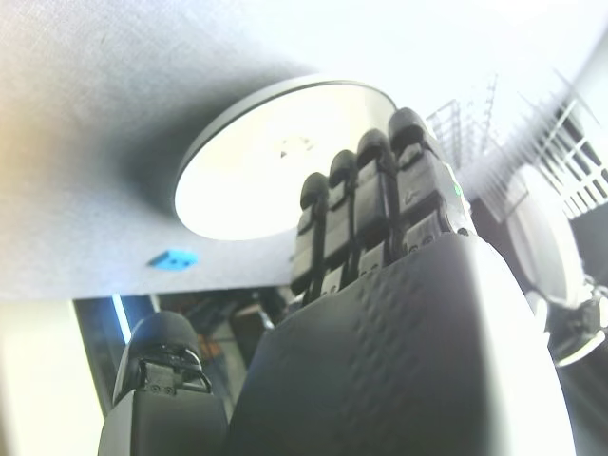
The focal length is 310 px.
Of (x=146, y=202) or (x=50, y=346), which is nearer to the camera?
(x=146, y=202)

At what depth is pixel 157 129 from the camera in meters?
0.183

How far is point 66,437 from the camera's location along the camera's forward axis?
0.429m

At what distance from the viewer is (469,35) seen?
0.246m

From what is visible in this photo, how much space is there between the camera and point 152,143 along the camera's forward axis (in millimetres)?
191

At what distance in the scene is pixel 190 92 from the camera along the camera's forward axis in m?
0.172

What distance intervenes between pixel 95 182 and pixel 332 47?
6.73 inches

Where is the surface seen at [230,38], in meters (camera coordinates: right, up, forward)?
(-0.048, 0.103, 0.157)

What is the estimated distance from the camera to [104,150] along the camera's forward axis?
7.02 inches

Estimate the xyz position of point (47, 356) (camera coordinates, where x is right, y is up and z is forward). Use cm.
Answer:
(-41.4, -17.0, 45.7)

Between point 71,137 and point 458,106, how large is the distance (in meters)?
0.340

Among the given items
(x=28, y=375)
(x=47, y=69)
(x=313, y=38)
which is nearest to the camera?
(x=47, y=69)

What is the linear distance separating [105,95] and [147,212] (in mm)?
113

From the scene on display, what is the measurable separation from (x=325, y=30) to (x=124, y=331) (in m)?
0.581

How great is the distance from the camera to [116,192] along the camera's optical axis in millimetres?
212

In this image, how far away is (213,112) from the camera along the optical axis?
192mm

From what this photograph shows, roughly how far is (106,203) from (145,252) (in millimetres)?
91

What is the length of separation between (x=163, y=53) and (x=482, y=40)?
24.8cm

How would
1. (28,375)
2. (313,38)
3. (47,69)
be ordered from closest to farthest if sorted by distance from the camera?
(47,69) < (313,38) < (28,375)

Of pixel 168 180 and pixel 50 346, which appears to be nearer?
pixel 168 180

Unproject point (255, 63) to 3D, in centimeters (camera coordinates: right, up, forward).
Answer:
(-4.0, 10.2, 17.6)

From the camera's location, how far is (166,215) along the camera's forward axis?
0.263 meters

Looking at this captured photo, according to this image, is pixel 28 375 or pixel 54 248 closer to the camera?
pixel 54 248
